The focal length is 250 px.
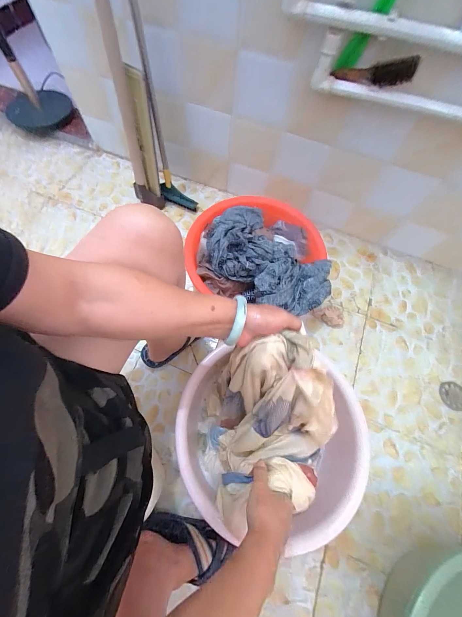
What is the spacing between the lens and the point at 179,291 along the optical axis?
0.320 meters

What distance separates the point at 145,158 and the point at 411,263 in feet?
3.050

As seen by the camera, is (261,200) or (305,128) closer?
(305,128)

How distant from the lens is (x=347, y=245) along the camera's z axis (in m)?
0.861

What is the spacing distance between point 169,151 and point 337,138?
1.683ft

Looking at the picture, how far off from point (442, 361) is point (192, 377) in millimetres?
713

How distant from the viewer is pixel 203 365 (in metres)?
0.577

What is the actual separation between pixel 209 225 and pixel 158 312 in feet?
1.684

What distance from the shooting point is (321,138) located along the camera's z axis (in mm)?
646

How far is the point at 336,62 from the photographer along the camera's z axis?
0.486 metres

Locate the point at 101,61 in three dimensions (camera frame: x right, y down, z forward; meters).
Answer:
(-0.305, -0.578, 0.530)

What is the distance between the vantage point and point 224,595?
0.270 m

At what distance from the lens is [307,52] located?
0.497 meters

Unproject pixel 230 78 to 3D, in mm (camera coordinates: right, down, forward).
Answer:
(-2, -596, 602)

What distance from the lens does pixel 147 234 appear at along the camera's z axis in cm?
30.6

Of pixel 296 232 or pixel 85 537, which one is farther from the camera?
pixel 296 232

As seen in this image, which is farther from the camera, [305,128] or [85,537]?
[305,128]

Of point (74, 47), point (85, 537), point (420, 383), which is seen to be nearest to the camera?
point (85, 537)

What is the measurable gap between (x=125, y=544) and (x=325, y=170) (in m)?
0.944

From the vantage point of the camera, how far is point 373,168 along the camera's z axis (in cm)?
67.4

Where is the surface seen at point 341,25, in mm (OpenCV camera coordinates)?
(197, -509, 422)

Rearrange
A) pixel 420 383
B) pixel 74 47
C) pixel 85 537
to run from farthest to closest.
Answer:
pixel 420 383 > pixel 74 47 > pixel 85 537

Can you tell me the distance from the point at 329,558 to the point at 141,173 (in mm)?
1121
